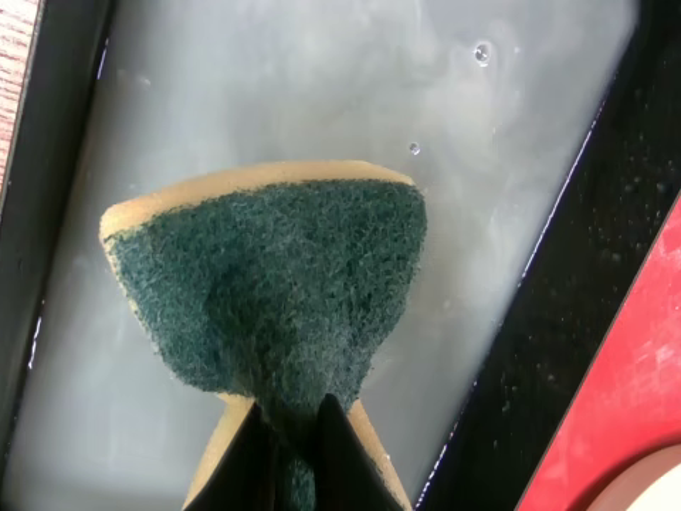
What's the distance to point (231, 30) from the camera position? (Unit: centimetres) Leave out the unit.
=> 13.3
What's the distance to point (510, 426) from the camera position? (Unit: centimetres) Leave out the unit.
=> 18.7
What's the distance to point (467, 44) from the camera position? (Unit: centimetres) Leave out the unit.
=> 16.0
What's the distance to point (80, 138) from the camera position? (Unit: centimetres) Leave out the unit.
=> 12.6
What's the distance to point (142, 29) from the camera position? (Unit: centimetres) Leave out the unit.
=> 12.5
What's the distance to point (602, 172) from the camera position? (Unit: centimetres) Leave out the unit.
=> 18.0
